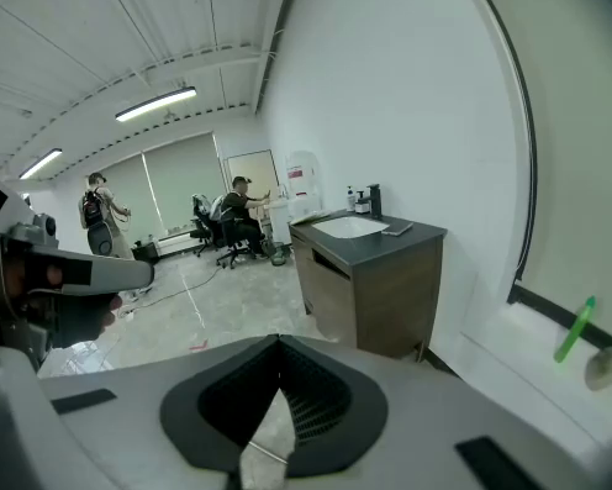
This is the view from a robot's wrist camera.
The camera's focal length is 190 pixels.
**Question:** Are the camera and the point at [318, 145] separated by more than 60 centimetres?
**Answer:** Yes

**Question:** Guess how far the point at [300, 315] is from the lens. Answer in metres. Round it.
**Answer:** Its depth is about 1.49 metres.

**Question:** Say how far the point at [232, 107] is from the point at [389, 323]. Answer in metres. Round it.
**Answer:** About 4.49 metres.

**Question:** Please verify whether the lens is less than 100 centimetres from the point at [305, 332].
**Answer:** No

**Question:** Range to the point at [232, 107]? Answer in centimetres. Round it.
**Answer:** Looks like 324 centimetres.

